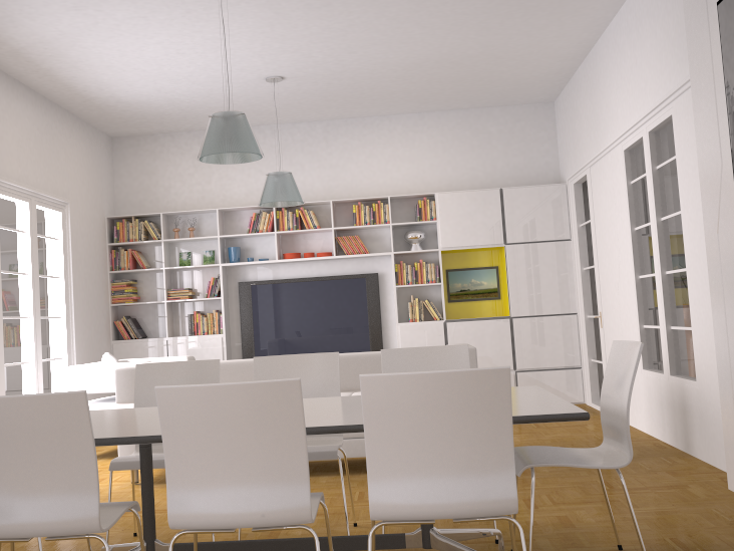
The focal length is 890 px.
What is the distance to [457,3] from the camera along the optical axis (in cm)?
693

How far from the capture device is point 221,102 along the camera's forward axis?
947cm

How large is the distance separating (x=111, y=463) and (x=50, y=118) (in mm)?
5467

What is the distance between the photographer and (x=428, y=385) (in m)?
2.78

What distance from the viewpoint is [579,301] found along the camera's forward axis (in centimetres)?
988

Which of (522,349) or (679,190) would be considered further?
(522,349)

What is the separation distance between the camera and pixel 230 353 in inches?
411

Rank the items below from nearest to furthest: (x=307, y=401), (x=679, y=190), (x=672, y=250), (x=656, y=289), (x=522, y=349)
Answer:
(x=307, y=401)
(x=679, y=190)
(x=672, y=250)
(x=656, y=289)
(x=522, y=349)

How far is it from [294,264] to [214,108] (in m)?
2.06

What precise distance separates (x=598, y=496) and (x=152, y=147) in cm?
738

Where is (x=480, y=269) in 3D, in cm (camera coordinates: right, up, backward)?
(132, 7, -1043)

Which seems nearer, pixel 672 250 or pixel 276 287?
pixel 672 250

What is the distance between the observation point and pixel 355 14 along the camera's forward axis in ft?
23.0

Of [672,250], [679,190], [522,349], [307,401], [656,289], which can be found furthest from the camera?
[522,349]

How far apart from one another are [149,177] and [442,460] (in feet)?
28.2

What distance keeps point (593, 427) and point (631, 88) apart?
9.83ft

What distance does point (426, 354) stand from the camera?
4861 millimetres

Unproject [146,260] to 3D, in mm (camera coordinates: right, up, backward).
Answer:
(-2650, 181, -10602)

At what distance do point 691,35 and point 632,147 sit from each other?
7.39 feet

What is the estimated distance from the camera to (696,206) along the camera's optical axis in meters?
5.87

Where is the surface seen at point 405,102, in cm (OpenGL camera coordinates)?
(44, 196, -1008)

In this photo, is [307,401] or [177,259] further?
[177,259]

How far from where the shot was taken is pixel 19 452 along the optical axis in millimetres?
2882
